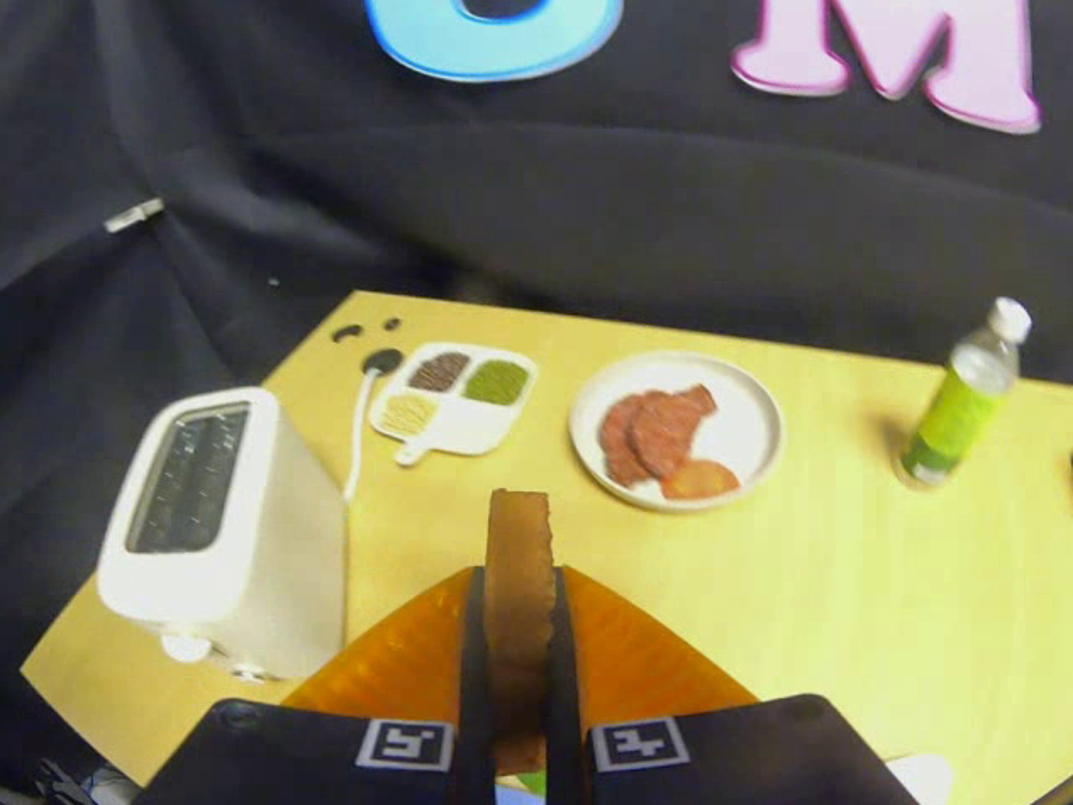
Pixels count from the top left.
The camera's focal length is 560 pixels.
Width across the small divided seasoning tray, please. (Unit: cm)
16.8 cm

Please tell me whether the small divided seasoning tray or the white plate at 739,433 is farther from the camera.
the small divided seasoning tray

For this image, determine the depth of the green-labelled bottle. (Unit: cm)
33.3 cm

